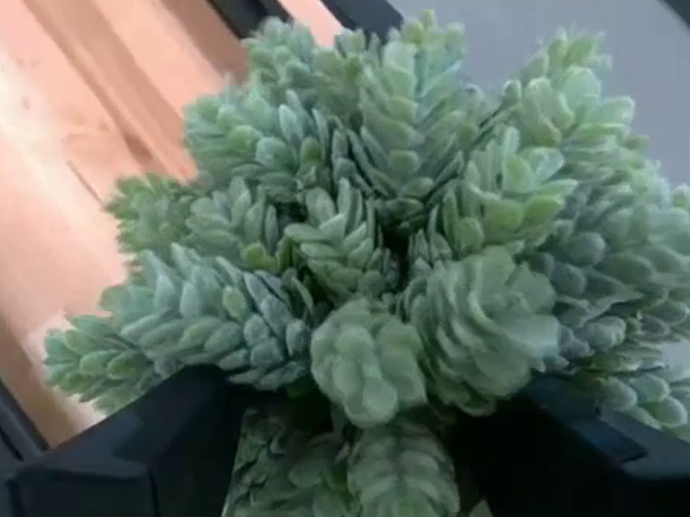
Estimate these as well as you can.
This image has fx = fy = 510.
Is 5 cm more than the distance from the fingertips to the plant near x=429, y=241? yes
